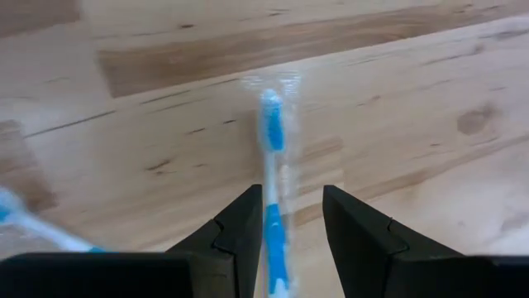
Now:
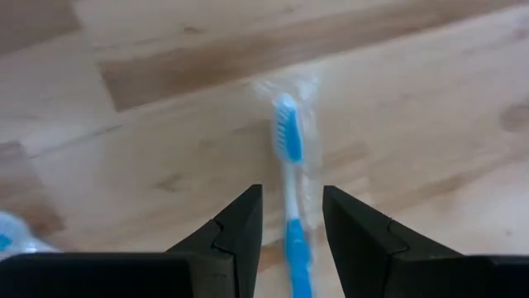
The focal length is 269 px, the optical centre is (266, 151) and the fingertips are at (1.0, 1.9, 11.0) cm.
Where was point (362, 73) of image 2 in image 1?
[341, 74]
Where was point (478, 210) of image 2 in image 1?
[437, 203]
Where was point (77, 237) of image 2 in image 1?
[69, 213]
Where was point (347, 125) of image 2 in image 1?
[325, 120]
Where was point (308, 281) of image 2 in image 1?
[283, 260]
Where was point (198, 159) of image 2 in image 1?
[187, 146]
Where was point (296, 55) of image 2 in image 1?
[281, 55]
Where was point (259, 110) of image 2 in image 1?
[245, 103]
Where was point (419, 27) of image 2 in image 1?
[395, 36]
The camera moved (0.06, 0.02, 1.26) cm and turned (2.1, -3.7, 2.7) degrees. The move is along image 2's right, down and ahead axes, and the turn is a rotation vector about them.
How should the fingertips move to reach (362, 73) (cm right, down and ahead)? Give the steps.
In image 1: (341, 74)
Lens distortion: small
Without the rotation = (341, 74) rotated by (-2.1, 3.7, -2.7) degrees = (356, 79)
Shift in x = 356 - 362 = -6 px, too small to triangulate
Estimated depth ≈ 13.7 cm
Right of the camera = (x - centre x) * depth / focal length = (362 - 266) * 13.7 / 269 = 4.9 cm
Down from the camera = (y - centre y) * depth / focal length = (73 - 151) * 13.7 / 269 = -4.0 cm
From the fingertips = (right, down, depth) - fingertips = (4.9, -4.0, 13.7) - (1.0, 1.9, 11.0) = (3.9, -5.9, 2.7) cm
Would the fingertips close on that exact spot? no
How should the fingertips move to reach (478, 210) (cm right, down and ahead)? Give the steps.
In image 1: (437, 203)
Lens distortion: small, but the point shifts too little to triangulate reliably
Estimated depth ≈ 18.4 cm
Right of the camera ≈ 14.8 cm
Down from the camera ≈ 4.1 cm
From the fingertips = (right, down, depth) - fingertips = (14.8, 4.1, 18.4) - (1.0, 1.9, 11.0) = (13.8, 2.2, 7.4) cm
Would the fingertips close on that exact spot? no
